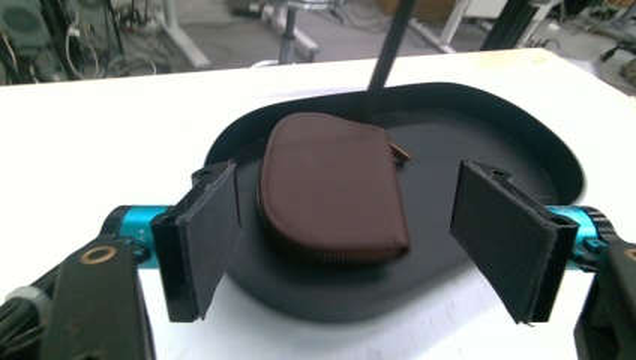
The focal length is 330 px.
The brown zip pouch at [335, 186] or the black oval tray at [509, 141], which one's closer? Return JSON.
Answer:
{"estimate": "brown zip pouch"}
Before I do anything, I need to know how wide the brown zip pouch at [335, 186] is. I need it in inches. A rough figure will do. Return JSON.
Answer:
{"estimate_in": 3}
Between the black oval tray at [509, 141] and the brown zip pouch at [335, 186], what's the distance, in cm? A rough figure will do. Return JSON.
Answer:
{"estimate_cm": 21}
